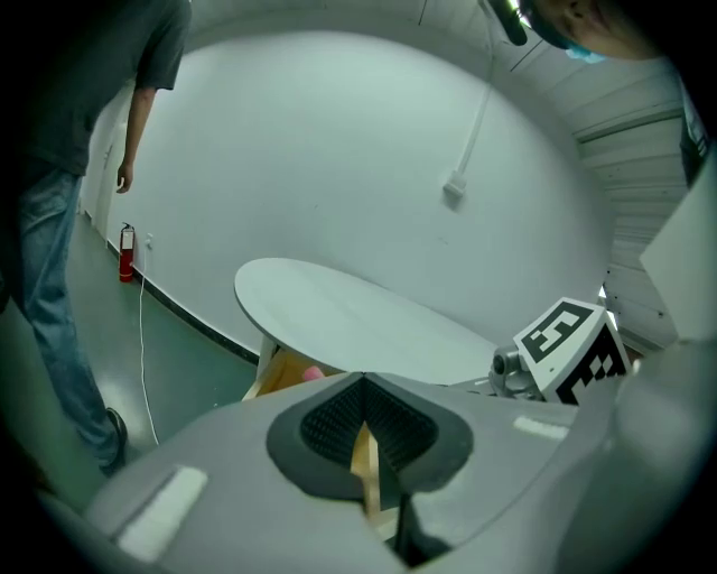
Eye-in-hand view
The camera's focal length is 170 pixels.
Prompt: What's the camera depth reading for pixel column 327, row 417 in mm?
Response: 68 millimeters

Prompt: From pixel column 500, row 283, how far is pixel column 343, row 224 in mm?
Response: 843 millimeters

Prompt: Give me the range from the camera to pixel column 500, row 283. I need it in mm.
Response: 737 millimeters

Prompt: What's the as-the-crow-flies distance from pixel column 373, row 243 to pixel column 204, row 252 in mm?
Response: 898 millimeters

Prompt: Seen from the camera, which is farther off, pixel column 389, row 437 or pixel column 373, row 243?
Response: Pixel column 373, row 243

